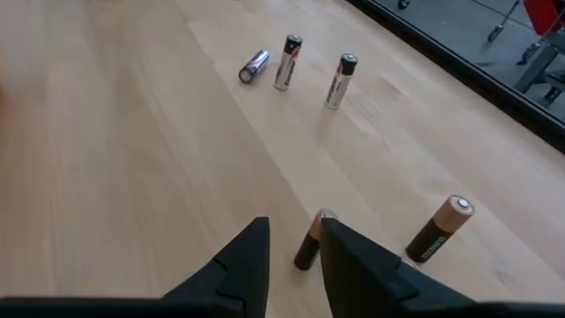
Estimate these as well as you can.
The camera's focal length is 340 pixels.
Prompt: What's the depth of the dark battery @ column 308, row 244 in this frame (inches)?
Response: 6.5 in

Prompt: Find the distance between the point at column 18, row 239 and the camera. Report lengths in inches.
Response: 6.1 in

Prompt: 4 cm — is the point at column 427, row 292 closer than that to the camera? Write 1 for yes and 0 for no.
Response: 0

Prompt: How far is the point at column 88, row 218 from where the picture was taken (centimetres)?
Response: 17.2 cm

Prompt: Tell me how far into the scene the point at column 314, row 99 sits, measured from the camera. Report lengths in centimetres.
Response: 31.2 cm

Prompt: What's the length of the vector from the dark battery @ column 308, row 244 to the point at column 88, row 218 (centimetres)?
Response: 11.6 cm

